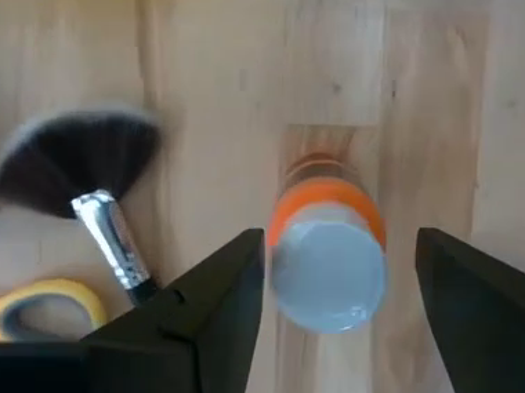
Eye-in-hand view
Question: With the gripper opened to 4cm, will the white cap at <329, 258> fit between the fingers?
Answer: yep

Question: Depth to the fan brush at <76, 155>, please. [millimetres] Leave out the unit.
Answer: 188

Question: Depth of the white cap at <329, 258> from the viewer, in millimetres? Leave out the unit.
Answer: 90

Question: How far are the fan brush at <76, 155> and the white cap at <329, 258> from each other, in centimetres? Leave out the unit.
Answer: 14.2

